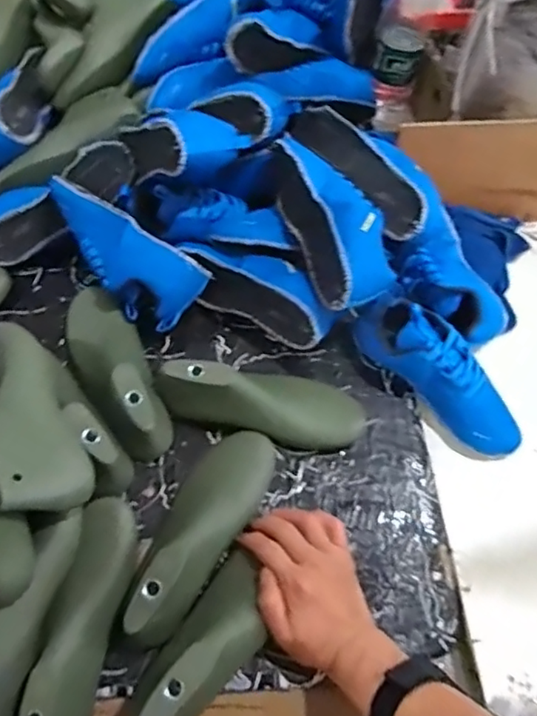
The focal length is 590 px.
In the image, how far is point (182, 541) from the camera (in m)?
0.502

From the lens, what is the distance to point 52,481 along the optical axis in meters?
0.485

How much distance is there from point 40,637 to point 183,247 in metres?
0.397

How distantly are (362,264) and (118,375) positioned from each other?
258mm

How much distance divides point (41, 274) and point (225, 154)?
0.917ft

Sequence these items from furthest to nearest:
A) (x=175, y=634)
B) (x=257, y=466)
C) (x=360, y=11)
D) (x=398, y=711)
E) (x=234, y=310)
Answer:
1. (x=360, y=11)
2. (x=234, y=310)
3. (x=257, y=466)
4. (x=175, y=634)
5. (x=398, y=711)

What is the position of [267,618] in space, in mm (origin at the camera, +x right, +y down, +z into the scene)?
(-2, 209, 495)

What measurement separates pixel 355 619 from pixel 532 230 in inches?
22.28

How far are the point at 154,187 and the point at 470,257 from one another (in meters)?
0.391

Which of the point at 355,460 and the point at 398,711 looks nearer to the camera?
the point at 398,711

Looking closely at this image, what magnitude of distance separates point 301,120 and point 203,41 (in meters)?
0.198

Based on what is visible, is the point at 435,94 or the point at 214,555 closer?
the point at 214,555

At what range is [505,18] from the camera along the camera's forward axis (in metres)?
0.585

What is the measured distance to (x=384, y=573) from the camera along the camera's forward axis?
1.881 feet

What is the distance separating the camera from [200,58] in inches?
29.39

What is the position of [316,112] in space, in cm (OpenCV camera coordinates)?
(5.5, -28.3, 65.6)

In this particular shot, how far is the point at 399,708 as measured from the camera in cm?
43.7

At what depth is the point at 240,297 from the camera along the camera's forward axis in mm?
646

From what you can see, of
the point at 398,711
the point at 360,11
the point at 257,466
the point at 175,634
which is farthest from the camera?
the point at 360,11

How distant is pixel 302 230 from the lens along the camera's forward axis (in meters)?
0.616

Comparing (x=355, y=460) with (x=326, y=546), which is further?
(x=355, y=460)

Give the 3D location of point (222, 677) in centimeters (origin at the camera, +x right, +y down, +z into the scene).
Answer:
(-3.8, 25.3, 49.0)

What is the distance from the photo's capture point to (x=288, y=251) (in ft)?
2.084
